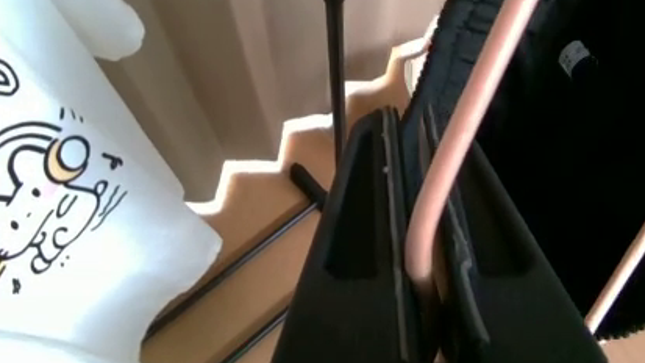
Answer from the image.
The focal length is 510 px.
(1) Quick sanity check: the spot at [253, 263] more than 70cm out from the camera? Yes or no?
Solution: yes
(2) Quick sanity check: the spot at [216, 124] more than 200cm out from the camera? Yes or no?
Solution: no
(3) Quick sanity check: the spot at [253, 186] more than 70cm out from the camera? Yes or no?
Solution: yes
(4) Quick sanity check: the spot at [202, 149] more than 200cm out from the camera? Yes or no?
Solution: no
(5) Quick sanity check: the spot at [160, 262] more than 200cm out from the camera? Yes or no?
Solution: no
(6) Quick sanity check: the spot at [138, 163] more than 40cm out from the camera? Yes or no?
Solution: yes
